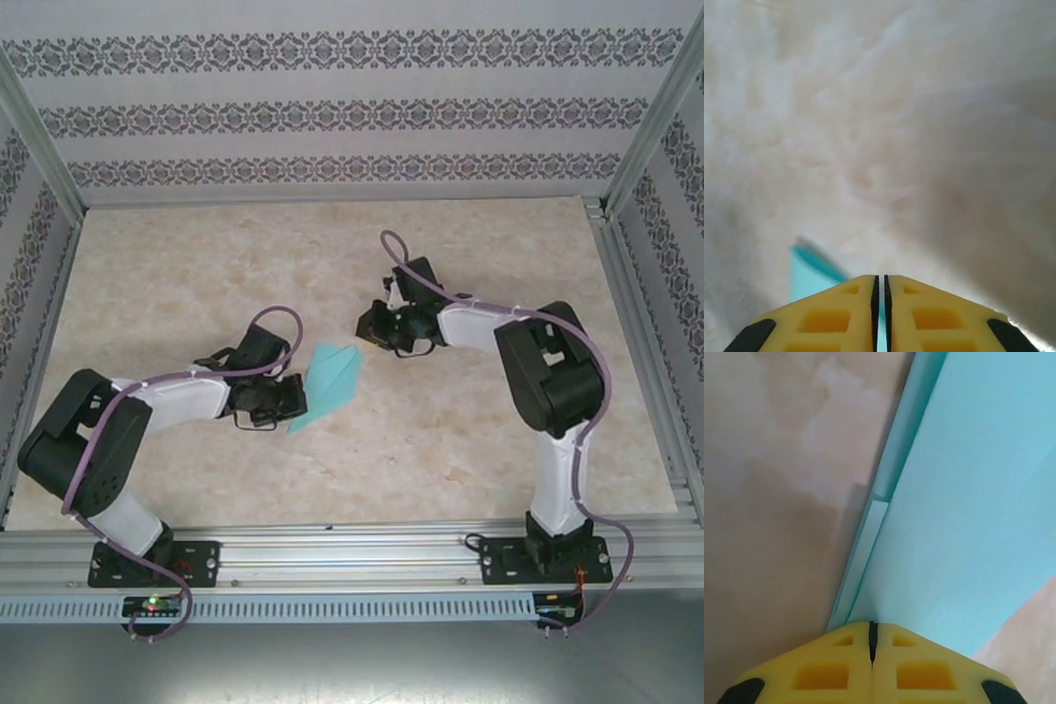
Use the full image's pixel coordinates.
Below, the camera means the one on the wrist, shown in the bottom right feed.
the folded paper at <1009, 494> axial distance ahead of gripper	0.03 m
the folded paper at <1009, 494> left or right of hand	right
